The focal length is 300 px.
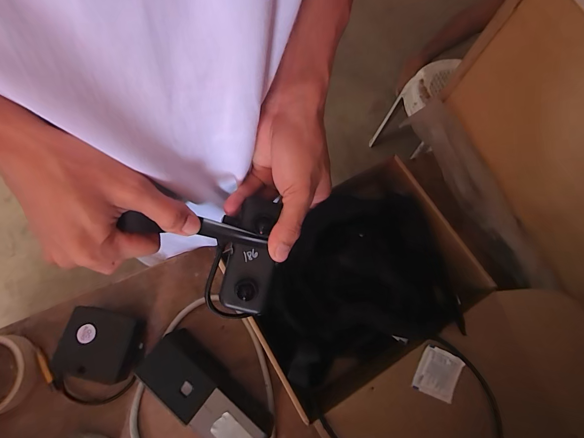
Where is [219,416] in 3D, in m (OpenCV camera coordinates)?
(-0.077, 0.209, 0.320)

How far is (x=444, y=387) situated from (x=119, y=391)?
1.266 feet

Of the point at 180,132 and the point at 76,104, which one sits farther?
the point at 180,132

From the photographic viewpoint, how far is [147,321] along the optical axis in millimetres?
397

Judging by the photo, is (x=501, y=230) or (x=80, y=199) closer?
(x=80, y=199)

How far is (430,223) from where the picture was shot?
1.297 ft

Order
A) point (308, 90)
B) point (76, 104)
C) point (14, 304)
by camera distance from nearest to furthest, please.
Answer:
point (76, 104) < point (308, 90) < point (14, 304)

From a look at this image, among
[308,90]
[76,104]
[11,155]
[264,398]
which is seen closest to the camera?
[76,104]

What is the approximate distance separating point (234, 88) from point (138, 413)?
1.284ft

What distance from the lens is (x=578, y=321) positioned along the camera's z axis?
33.7cm

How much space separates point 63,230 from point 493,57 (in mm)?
501

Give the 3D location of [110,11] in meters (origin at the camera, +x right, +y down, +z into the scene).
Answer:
(-0.087, -0.100, 0.146)

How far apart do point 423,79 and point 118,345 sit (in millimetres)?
1142

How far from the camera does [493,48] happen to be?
39.0 cm

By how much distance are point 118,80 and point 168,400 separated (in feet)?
1.024

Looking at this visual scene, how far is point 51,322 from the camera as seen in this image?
0.403 meters

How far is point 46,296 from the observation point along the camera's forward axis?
1.223 meters

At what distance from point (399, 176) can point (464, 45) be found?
1.161 metres

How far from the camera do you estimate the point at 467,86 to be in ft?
1.448

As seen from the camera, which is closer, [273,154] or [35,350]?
[273,154]

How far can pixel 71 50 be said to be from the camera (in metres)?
0.152

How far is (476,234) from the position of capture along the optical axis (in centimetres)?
42.6

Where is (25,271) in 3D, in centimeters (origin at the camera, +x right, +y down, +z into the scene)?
(-109.5, 21.6, 124.6)
